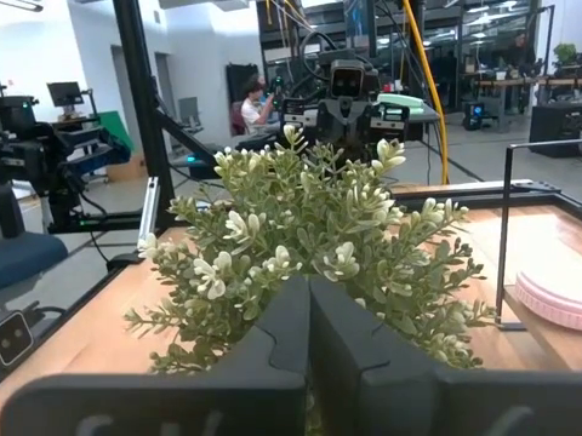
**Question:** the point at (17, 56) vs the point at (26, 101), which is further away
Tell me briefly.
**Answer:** The point at (17, 56) is further.

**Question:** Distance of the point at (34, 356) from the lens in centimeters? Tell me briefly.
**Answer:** 41.0cm from the camera.

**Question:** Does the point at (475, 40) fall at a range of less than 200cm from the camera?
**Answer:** Nope

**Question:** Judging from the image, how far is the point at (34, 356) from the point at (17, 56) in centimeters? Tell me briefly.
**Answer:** Roughly 551.4cm in a straight line.

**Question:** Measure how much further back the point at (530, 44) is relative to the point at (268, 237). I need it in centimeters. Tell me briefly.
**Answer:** That's about 467.0cm.

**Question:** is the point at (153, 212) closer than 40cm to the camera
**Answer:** Nope

